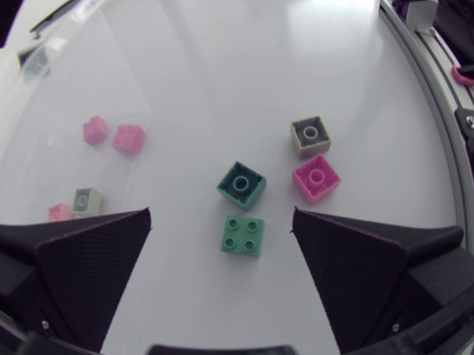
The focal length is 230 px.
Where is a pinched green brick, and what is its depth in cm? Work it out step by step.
Location: (243, 228)
Edges: (224, 232), (261, 238)
Apparent size = √((261 − 224)² + (238 − 232)²) = 37 px
True size ≈ 3.1 cm
Distance from the camera = focal length × true size / apparent size = 230 × 3.1 / 37 = 19.3 cm
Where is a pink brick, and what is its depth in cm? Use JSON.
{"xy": [130, 136], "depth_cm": 25.9}
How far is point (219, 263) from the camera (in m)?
0.188
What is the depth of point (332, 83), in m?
0.247
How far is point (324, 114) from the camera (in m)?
0.230
